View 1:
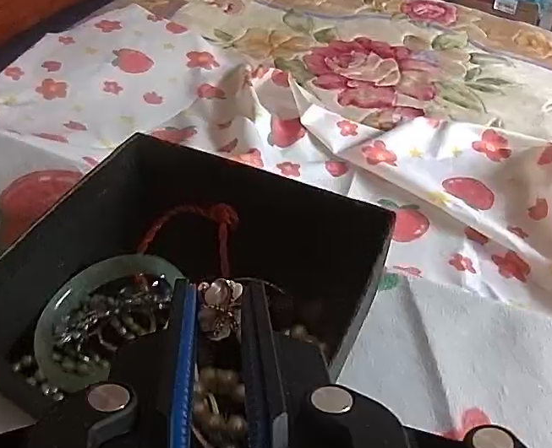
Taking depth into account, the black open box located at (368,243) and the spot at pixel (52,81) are 29.0 inches apart.
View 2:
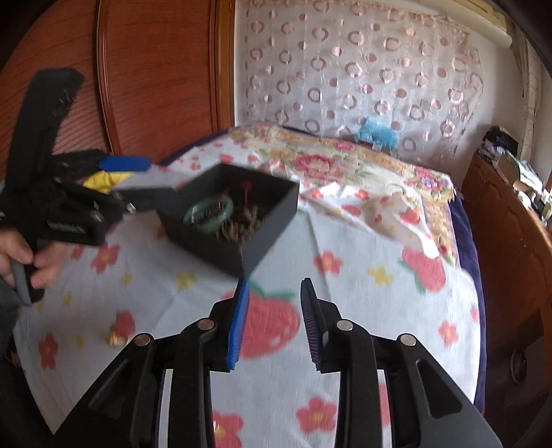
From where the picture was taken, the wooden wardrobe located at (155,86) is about 28.1 inches away.
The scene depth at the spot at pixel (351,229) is 10.9 inches.
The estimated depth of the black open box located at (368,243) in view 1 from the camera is 7.9 inches.
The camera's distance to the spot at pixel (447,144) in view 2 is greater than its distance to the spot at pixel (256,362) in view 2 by 44.5 inches.
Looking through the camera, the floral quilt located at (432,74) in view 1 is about 38.0 inches away.
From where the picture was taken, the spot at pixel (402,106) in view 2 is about 53.5 inches away.
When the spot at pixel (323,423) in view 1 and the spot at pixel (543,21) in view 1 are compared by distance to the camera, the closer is the spot at pixel (323,423) in view 1.
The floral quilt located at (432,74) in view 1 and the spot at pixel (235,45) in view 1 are 15.8 inches apart.
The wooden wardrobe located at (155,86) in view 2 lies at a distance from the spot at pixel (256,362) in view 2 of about 44.2 inches.
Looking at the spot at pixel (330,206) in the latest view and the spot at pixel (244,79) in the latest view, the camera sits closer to the spot at pixel (330,206) in the latest view.
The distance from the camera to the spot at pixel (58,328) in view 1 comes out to 8.1 inches.
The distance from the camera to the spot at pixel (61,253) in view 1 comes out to 8.4 inches.
